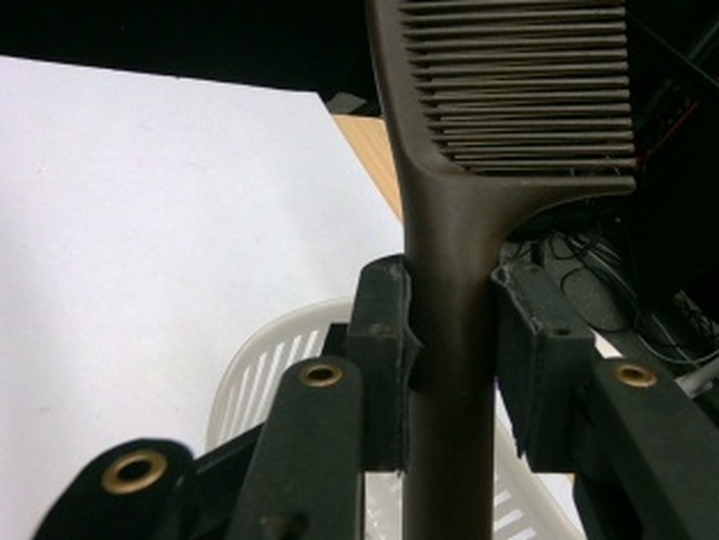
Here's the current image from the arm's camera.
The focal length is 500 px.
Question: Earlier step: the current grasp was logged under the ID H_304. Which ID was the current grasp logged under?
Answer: H_304

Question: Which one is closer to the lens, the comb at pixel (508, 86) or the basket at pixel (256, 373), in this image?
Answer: That's the comb.

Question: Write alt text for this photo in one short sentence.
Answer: A robot gripper holds a dark comb by its handle above a white slotted basket.

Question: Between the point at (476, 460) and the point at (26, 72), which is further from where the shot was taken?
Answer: the point at (26, 72)

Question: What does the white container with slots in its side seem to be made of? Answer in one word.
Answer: Plastic

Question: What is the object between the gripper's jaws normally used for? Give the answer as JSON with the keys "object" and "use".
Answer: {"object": "comb", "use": "combing hair"}

